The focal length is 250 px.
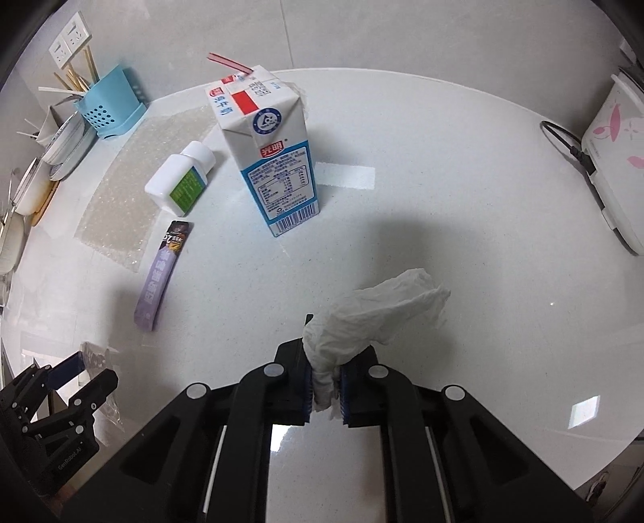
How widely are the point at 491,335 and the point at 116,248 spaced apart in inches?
14.42

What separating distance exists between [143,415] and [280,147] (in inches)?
9.33

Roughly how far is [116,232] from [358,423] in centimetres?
30.6

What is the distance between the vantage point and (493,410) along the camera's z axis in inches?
5.01

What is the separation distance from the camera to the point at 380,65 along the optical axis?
268mm

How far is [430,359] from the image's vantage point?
14.8 cm

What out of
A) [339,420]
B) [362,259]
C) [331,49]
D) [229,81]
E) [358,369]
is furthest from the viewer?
[331,49]

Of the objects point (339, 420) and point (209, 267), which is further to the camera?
point (209, 267)

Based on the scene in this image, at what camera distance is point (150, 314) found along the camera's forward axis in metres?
0.167

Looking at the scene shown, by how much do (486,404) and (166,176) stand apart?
31.4 cm

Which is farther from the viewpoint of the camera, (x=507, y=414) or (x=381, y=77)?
(x=381, y=77)

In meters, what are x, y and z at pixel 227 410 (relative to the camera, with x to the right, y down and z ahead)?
(-0.032, 0.047, 0.063)

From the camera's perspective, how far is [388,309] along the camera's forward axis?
0.088 meters

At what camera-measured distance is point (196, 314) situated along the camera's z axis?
0.170m

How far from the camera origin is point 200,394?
6.1 cm

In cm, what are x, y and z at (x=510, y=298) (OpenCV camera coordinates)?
(14.4, 2.8, 15.6)

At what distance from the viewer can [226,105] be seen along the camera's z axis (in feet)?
0.321

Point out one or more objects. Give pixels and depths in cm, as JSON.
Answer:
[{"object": "white tabletop", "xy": [462, 202], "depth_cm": 18.9}, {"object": "crumpled white tissue", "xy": [374, 318], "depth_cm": 8.6}]
